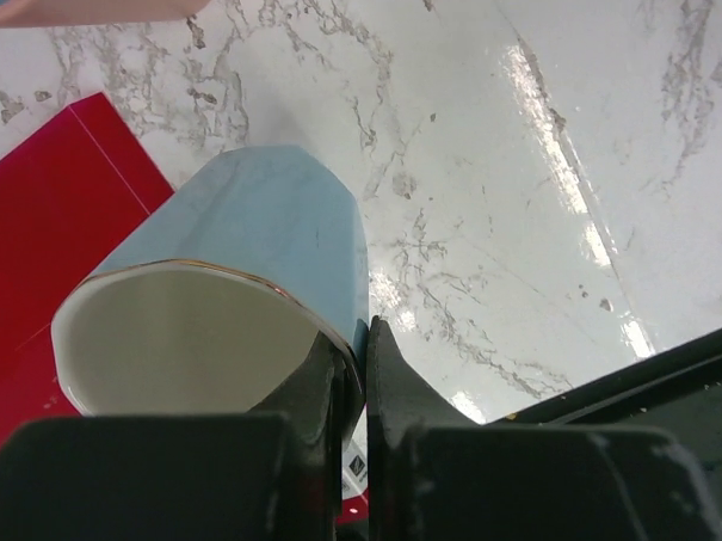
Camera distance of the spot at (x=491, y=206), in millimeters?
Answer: 252 millimeters
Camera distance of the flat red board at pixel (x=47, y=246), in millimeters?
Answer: 268 millimeters
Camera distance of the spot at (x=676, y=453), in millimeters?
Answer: 33 millimeters
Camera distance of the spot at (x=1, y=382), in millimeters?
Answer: 316 millimeters
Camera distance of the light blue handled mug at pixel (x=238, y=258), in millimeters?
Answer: 109 millimeters
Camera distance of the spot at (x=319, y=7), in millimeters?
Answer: 221 millimeters
